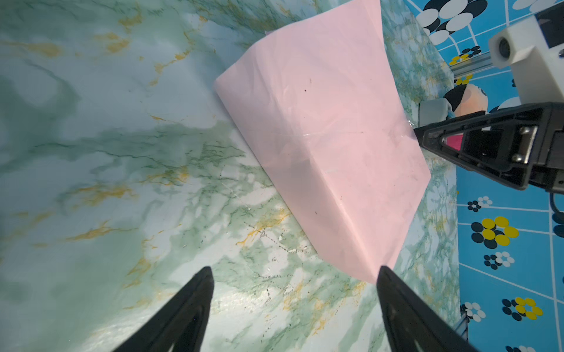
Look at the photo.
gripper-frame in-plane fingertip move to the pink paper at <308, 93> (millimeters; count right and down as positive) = (12, -67)
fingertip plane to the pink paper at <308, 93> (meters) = 0.084
